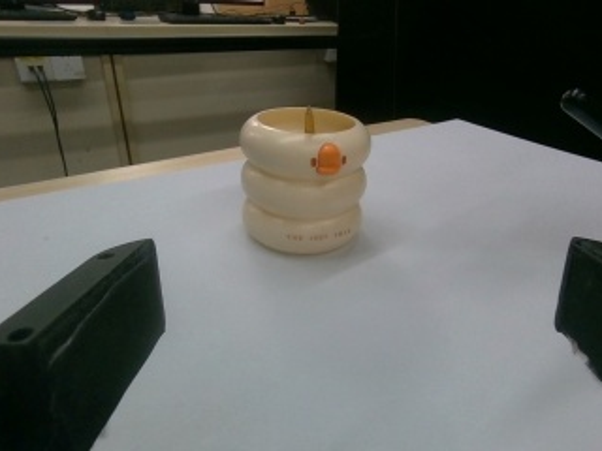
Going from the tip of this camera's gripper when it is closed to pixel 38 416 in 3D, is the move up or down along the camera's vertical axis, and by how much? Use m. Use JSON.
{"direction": "down", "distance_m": 0.019}

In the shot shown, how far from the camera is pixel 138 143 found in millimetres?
1514

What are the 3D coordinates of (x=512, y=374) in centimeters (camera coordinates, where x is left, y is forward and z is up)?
(-12.2, 22.8, -8.6)

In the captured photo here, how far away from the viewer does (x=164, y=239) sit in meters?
0.346

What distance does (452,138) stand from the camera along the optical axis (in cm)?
62.7

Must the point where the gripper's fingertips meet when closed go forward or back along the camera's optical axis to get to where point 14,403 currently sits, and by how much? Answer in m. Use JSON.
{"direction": "back", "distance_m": 0.057}

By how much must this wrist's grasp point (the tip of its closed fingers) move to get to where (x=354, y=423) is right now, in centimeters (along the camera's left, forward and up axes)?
(-1.2, 8.8, -9.1)

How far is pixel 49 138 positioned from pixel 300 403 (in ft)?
4.602

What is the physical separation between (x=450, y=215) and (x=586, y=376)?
200 mm

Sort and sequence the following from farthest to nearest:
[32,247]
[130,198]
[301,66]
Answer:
[301,66]
[130,198]
[32,247]

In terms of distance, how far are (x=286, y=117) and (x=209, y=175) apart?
0.488 ft

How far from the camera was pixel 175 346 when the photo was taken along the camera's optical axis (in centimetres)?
24.3

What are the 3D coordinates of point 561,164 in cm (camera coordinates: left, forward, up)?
(-35.7, 54.0, 8.4)

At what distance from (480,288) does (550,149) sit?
0.413 m

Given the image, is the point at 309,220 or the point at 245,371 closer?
the point at 245,371

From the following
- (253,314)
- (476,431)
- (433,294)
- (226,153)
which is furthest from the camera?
(226,153)

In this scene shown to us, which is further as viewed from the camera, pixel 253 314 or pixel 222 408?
pixel 253 314

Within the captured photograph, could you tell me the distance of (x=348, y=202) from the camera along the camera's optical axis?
1.039 feet

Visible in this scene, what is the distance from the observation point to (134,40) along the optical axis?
1.021m

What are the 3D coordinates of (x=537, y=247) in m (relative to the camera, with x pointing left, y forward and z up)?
(-0.210, 0.352, -0.019)

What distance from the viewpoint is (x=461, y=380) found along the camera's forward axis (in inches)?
8.85

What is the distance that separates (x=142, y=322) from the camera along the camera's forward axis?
7.9 cm

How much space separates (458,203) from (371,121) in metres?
1.248

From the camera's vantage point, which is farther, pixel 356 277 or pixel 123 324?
pixel 356 277

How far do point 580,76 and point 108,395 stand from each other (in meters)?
1.242

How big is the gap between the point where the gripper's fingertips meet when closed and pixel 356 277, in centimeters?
19.8

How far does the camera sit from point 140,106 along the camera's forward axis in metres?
1.462
